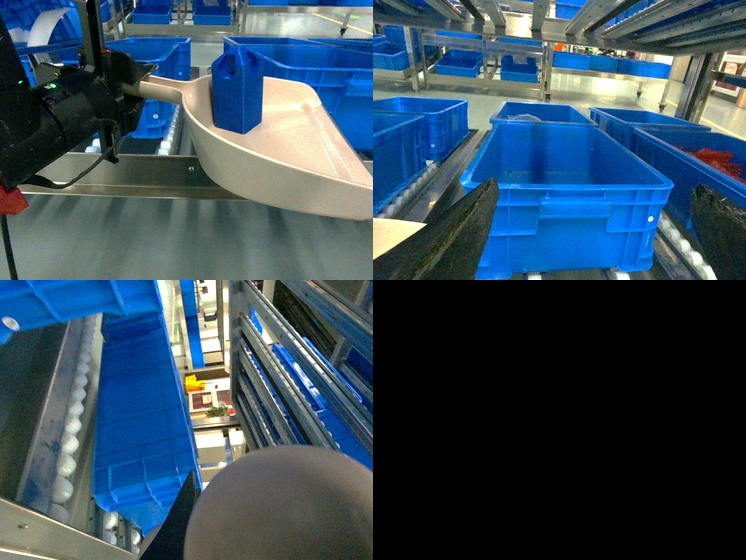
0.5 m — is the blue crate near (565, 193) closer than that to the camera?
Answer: yes
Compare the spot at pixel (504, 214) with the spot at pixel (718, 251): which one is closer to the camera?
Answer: the spot at pixel (718, 251)
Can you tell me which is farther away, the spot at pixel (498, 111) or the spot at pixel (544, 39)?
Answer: the spot at pixel (544, 39)
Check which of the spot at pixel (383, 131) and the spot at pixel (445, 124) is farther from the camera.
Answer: the spot at pixel (445, 124)
